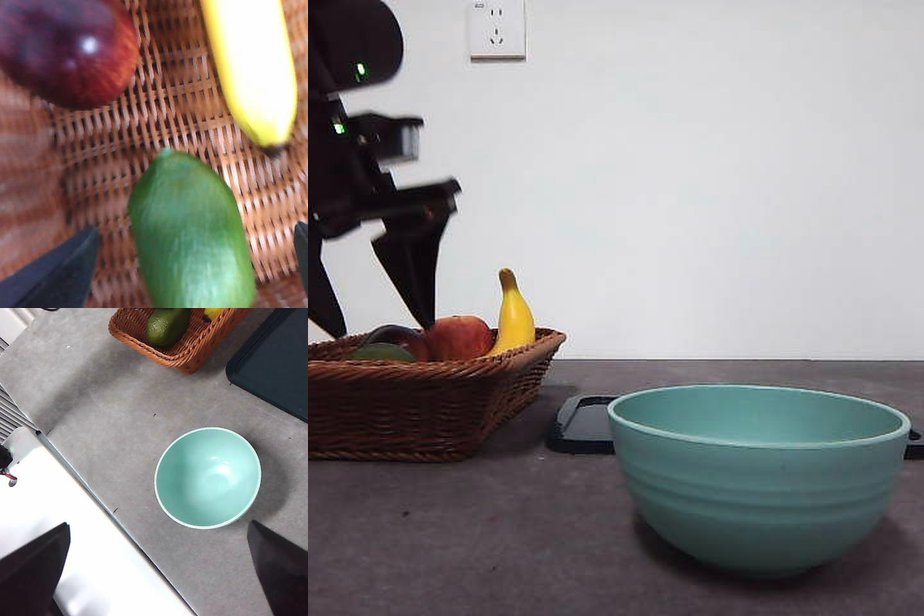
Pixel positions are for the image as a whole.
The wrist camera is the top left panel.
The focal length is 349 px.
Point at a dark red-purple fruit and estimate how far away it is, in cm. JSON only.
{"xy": [63, 38], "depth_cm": 14.7}
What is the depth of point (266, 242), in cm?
20.7
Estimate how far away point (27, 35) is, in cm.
14.8
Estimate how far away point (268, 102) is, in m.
0.175
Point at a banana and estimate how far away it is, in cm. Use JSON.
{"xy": [248, 50], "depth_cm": 17.8}
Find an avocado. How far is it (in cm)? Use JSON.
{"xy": [191, 245], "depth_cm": 14.3}
